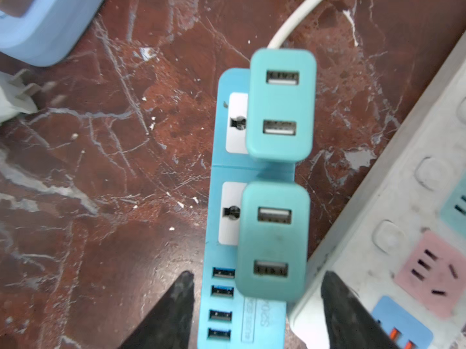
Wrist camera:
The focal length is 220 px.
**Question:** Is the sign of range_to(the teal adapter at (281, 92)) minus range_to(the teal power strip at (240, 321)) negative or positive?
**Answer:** negative

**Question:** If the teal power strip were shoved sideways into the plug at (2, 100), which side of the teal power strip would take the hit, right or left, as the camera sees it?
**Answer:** left

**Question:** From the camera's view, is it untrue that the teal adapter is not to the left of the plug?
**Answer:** no

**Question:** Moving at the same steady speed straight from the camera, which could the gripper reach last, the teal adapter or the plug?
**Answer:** the plug

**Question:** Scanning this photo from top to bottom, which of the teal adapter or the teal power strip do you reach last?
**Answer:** the teal power strip

